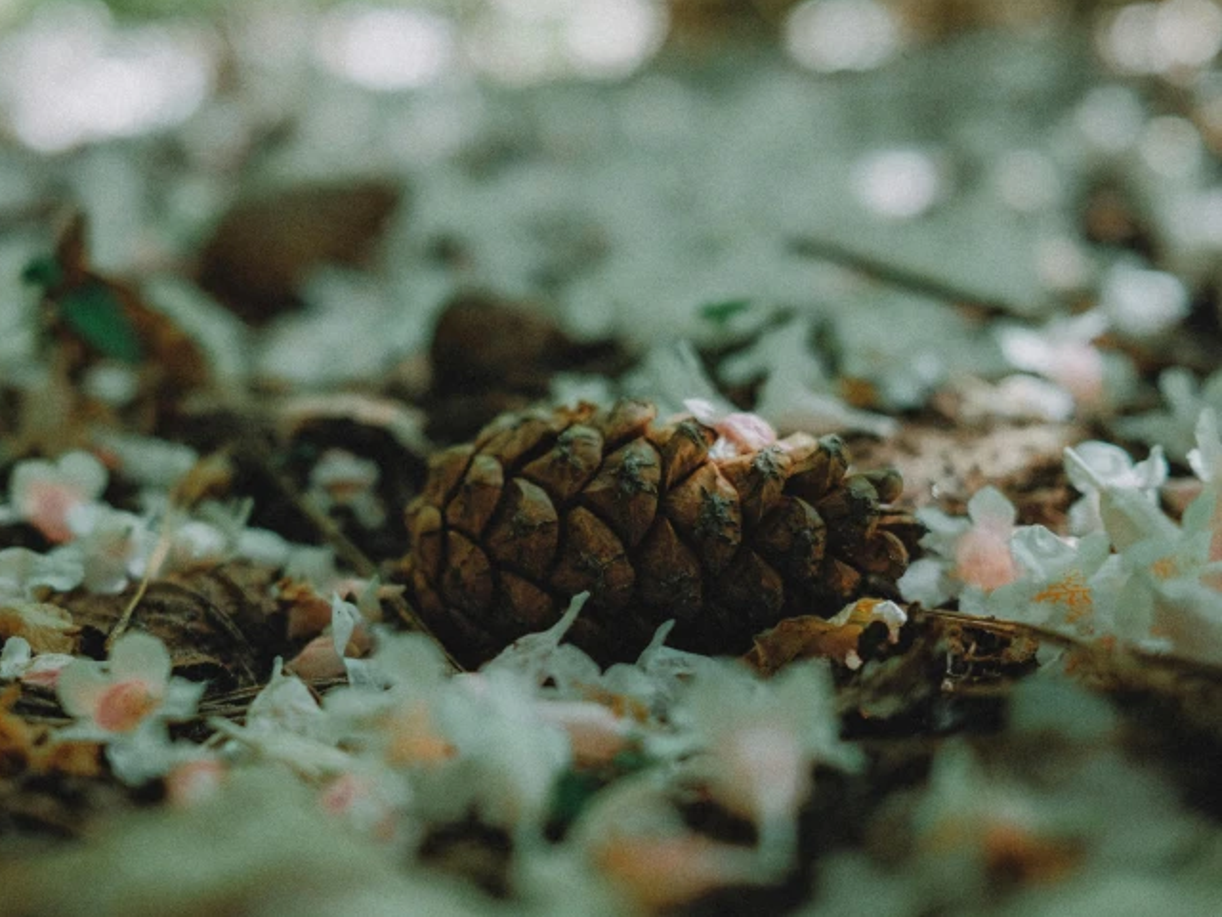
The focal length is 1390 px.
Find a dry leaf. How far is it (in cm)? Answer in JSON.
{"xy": [821, 635], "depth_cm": 18.7}
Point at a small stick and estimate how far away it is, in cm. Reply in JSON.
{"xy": [904, 277], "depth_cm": 31.4}
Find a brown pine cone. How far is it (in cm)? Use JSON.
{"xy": [644, 532], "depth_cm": 19.5}
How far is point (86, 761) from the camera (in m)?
0.171
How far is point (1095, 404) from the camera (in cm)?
26.6
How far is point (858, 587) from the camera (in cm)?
19.7
